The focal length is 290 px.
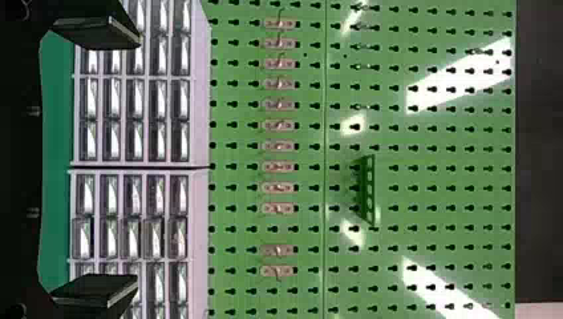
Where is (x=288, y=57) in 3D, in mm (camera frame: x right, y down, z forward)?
(14, -254, 696)

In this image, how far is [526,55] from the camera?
31.42 inches

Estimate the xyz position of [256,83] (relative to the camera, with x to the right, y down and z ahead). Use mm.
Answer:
(-64, -195, 706)

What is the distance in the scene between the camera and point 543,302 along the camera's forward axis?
2.653 feet

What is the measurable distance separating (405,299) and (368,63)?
59.4cm

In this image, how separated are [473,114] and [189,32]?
69.6cm

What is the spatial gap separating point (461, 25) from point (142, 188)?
0.837 m

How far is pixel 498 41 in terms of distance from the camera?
72.8 centimetres

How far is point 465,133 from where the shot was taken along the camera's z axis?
72.0 cm

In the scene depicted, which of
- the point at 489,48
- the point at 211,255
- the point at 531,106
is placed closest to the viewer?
the point at 211,255

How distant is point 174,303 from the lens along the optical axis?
52.4cm

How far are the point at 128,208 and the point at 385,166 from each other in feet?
1.878

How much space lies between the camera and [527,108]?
2.626 feet

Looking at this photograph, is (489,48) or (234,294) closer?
(234,294)

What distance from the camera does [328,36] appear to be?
0.703m

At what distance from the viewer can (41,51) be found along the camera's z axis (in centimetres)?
45.5

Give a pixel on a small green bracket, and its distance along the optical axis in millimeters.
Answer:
[368,189], 662 millimeters

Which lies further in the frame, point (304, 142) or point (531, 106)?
point (531, 106)
